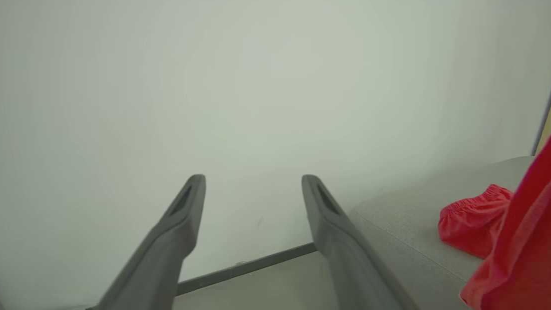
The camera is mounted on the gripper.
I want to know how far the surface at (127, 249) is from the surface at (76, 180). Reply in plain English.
I get 25.3 cm.

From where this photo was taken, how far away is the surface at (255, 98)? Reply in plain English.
Close to 75.8 cm.

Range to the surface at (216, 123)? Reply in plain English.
Close to 72.5 cm.

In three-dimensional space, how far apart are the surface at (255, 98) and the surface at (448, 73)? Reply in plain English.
My estimate is 90.3 cm.

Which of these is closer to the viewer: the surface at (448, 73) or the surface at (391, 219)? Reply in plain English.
Pretty sure it's the surface at (391, 219).

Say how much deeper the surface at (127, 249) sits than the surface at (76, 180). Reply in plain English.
That's about 9.6 cm.

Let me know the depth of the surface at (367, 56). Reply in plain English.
The surface at (367, 56) sits about 89.1 cm away.

